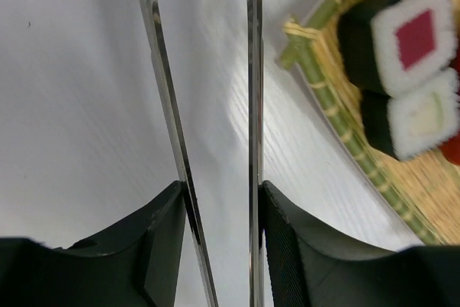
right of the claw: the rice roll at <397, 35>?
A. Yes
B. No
A
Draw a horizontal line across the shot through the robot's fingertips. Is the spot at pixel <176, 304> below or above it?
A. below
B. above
A
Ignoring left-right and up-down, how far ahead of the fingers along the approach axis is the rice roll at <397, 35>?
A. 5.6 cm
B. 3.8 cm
B
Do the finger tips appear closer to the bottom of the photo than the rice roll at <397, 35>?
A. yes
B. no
A
